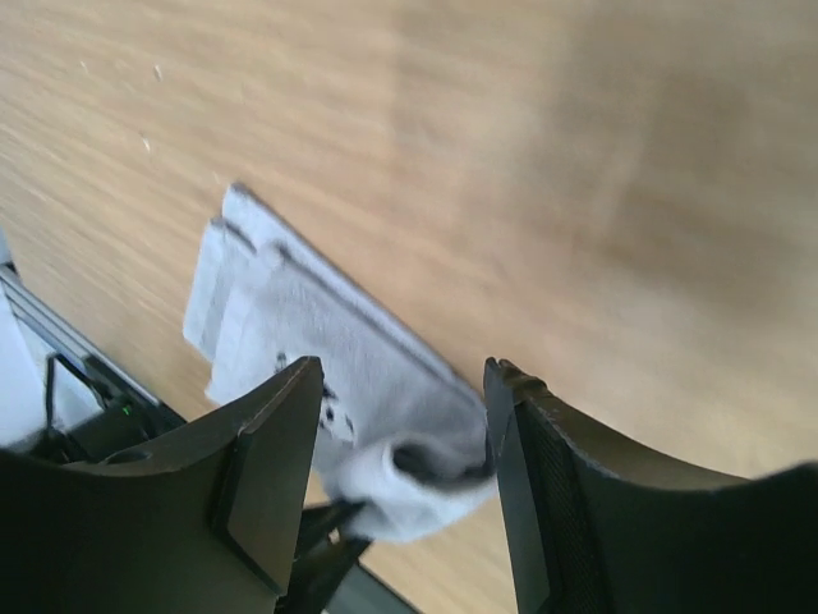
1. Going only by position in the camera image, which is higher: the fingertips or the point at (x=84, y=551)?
the fingertips
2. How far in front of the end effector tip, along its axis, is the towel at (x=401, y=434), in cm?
2.7 centimetres
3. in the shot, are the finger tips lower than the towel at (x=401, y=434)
no
